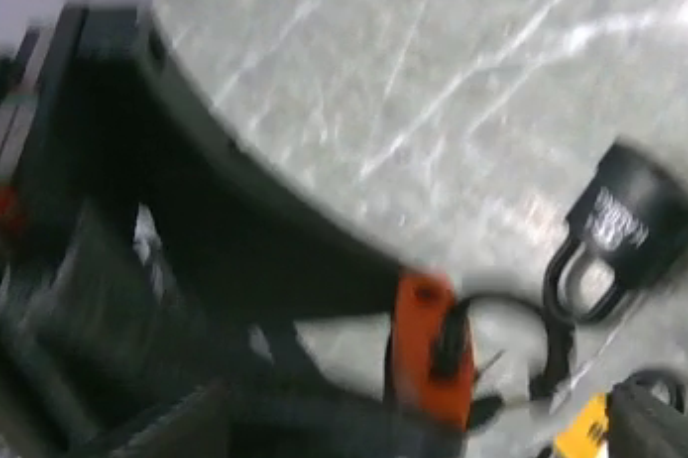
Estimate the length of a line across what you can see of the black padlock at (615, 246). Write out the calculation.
True span ≈ 5.3 cm
Endpoints: (571, 211), (657, 281)
Span in the image = √((657 - 571)² + (281 - 211)²) = 111 px
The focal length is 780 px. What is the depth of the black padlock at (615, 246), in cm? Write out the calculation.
Depth = focal length × true span / span in the image = 780 × 5.3 / 111 = 37.2 cm
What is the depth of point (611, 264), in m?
0.358
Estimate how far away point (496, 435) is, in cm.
42.9
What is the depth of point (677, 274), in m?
0.365
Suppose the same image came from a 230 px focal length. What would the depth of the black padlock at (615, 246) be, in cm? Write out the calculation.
Depth = focal length × true span / span in the image = 230 × 5.3 / 111 = 11.0 cm
